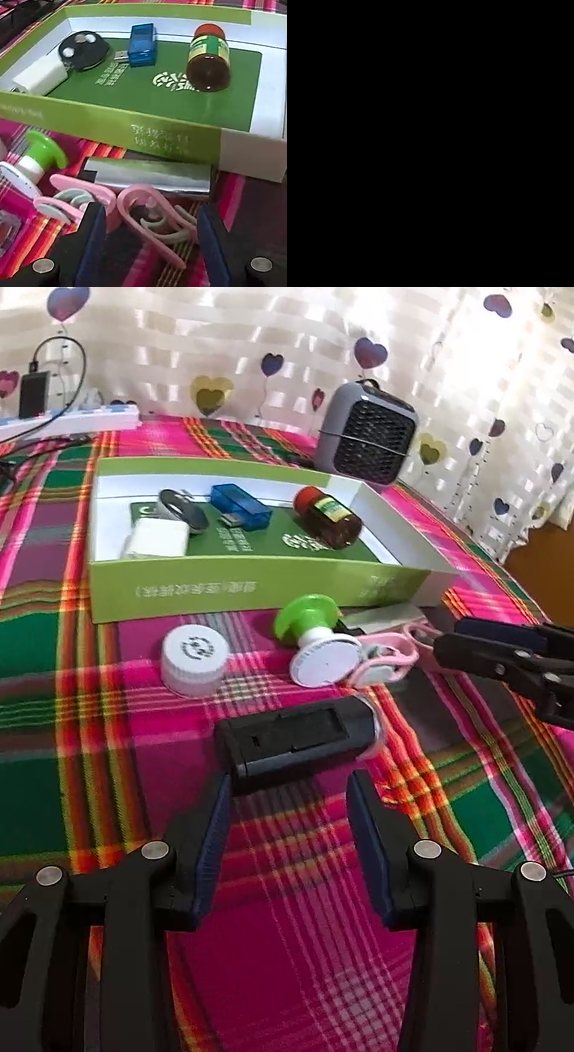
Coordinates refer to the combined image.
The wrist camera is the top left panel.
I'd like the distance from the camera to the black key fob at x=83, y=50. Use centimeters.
24.7
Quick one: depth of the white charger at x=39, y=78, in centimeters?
22.0
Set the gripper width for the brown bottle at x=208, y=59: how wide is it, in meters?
0.029
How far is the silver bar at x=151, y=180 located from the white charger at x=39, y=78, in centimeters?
13.4
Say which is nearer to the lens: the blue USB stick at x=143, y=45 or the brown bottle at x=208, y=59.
brown bottle
